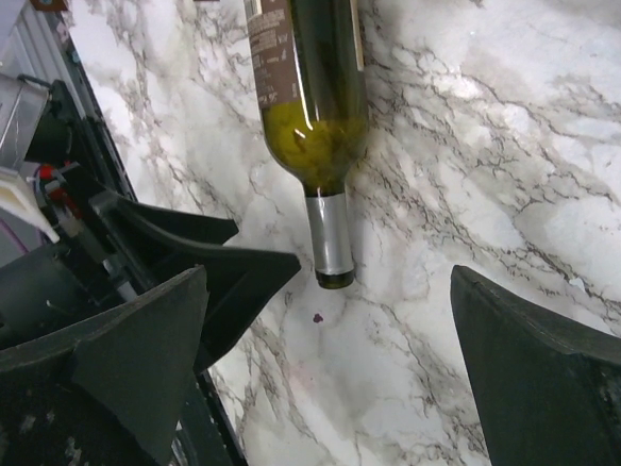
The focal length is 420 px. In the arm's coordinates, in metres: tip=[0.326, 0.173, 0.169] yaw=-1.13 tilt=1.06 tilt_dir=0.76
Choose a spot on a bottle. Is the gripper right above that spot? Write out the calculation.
Bottle: at (301, 6)
Going straight down, the gripper lands at: (451, 270)
Error right in the picture ~ -0.054 m
Error up in the picture ~ 0.156 m
Picture right, in the arm's axes = (cos(yaw), sin(yaw)) = (cos(-1.13), sin(-1.13)) = (0.427, -0.904)
Picture up, in the arm's axes = (-sin(yaw), cos(yaw)) = (0.904, 0.427)
Move = error right * picture right + error up * picture up = -0.054 * (0.427, -0.904) + 0.156 * (0.904, 0.427) = (0.118, 0.115) m
New position = tip + move = (0.326, 0.173) + (0.118, 0.115) = (0.444, 0.288) m
Length of the move = sqrt(0.118**2 + 0.115**2) = 0.165 m
Lined up (within 0.02 m)? 0.165 >= 0.02, so no
